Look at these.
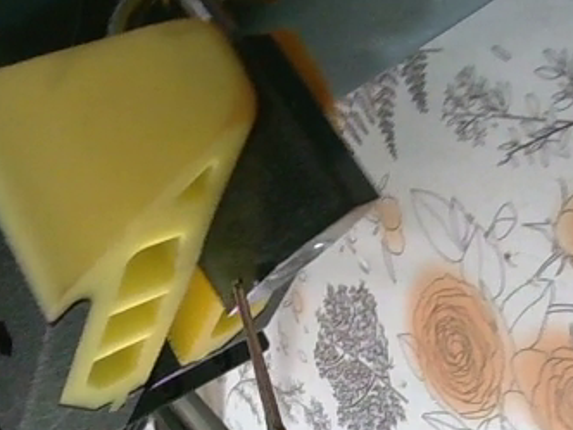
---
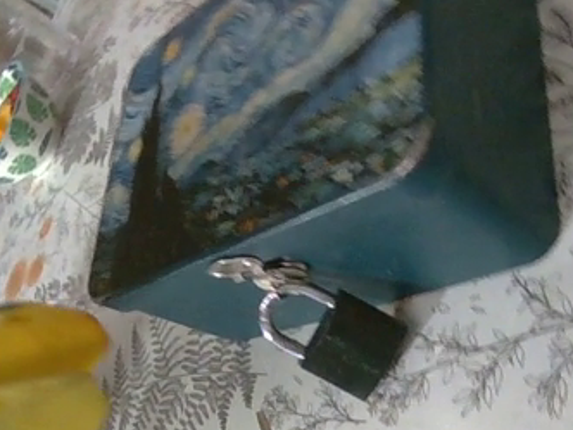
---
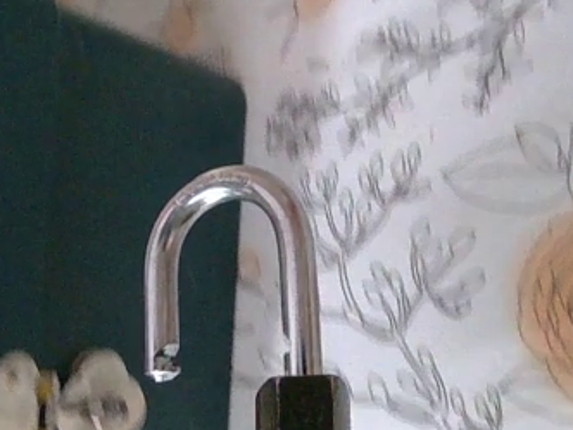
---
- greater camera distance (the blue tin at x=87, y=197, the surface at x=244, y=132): The surface at x=244, y=132.
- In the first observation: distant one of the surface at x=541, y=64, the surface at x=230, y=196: The surface at x=541, y=64.
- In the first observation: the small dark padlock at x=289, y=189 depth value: 8.3 cm.
